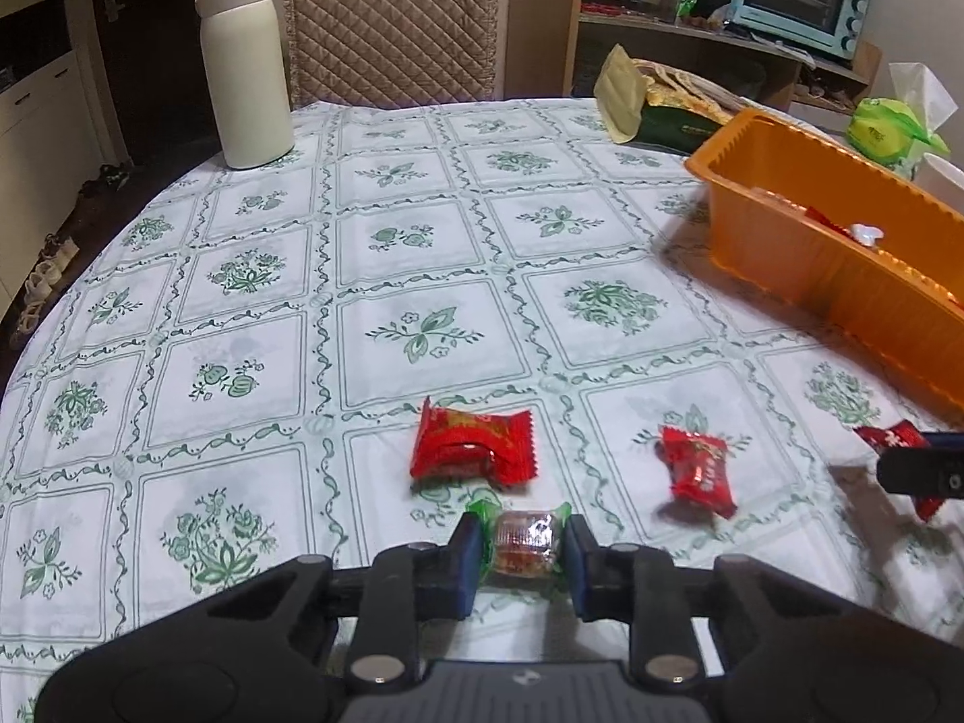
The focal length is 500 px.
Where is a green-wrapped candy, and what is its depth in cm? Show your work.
Pixel: (528, 546)
Opposite edges: (518, 576), (519, 510)
Apparent span = sqrt((519 - 518)^2 + (576 - 510)^2) = 66 px
Real span: about 2.0 cm
Depth = focal length * real span / apparent span = 500 * 2.0 / 66 = 15.2 cm
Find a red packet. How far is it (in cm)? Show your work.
Pixel: (472, 442)
Opposite edges: (415, 441), (533, 446)
Apparent span = sqrt((533 - 415)^2 + (446 - 441)^2) = 118 px
Real span: about 4.4 cm
Depth = focal length * real span / apparent span = 500 * 4.4 / 118 = 18.6 cm
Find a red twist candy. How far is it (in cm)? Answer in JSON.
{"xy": [698, 475], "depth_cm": 17.8}
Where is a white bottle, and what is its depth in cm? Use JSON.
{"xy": [247, 77], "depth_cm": 29.5}
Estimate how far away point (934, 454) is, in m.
0.132
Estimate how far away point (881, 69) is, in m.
0.861
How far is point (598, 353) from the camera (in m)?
0.235
